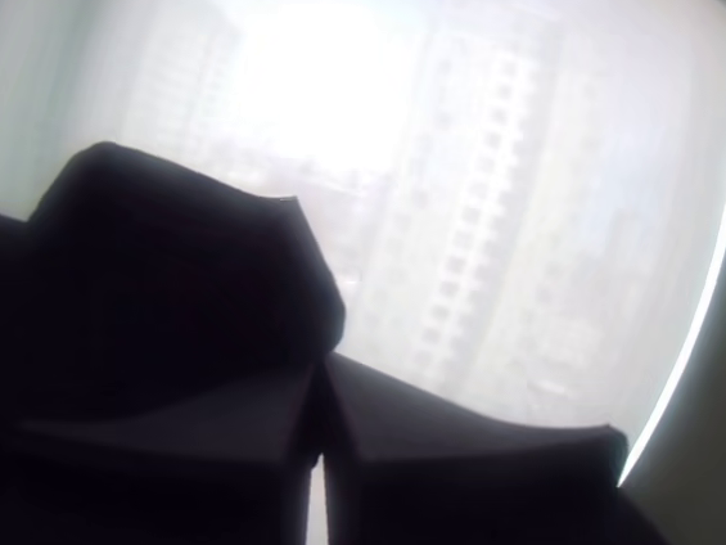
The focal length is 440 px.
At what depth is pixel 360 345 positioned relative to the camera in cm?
78.5

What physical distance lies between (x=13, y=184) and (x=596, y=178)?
4.114 feet

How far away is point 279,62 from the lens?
0.715 m

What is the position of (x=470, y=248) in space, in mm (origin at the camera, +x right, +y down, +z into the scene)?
(184, -39, 739)

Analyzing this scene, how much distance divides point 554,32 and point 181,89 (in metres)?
0.704

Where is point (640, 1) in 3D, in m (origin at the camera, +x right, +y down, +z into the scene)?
(0.564, -0.512, 0.617)

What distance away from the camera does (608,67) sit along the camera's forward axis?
656mm

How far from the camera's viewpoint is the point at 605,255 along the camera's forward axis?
2.348 feet

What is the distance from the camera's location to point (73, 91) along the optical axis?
2.470 ft

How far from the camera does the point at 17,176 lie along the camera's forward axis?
0.792 m

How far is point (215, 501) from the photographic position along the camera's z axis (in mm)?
38

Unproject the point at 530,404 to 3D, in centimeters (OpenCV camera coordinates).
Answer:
(31.8, 25.0, 76.9)

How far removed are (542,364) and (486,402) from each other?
12.6cm

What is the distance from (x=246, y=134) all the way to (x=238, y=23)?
0.222 meters

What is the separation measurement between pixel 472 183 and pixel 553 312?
0.273 meters

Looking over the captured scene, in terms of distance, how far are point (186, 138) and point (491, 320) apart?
647 millimetres

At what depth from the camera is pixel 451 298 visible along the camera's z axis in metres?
0.755

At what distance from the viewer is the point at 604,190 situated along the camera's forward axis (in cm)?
69.9
